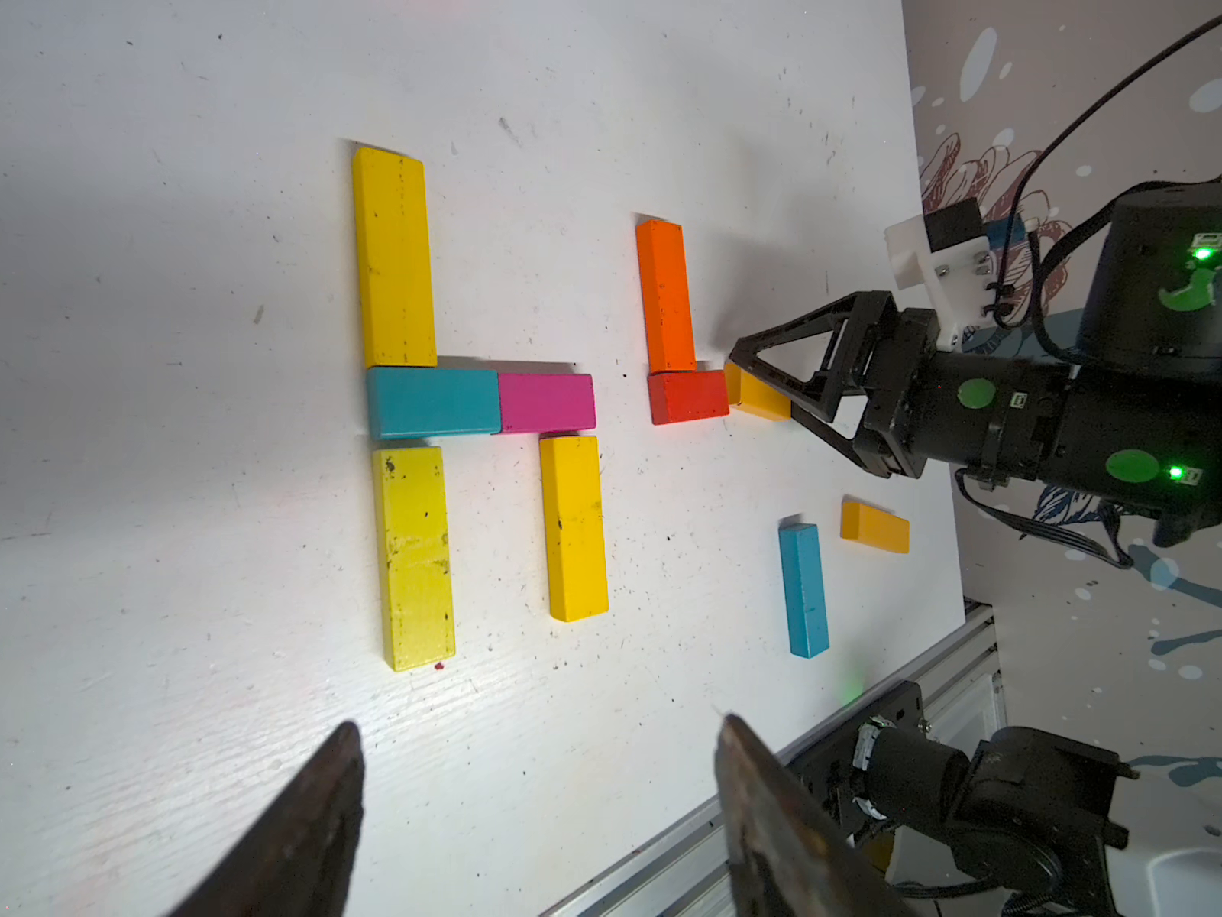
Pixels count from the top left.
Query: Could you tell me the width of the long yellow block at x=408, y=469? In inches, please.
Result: 1.1 in
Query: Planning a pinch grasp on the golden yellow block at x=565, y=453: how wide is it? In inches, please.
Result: 1.2 in
